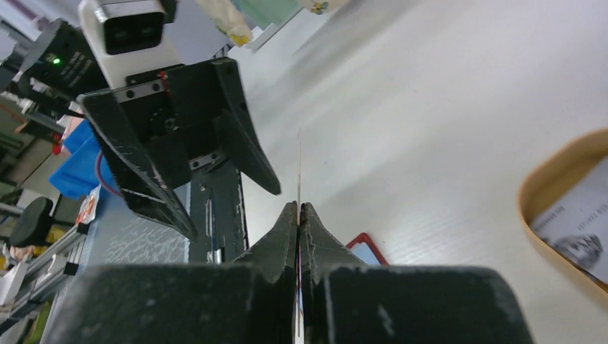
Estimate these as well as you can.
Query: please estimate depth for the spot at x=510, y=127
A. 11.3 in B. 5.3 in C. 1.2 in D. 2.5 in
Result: A. 11.3 in
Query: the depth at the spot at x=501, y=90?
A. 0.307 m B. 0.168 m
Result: A. 0.307 m
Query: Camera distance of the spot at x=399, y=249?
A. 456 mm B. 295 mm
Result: B. 295 mm
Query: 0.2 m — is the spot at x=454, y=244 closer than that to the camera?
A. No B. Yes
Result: A. No
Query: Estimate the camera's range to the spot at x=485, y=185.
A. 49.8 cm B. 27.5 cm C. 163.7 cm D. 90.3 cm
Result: B. 27.5 cm
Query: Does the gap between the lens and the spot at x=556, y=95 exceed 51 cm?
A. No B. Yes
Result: A. No
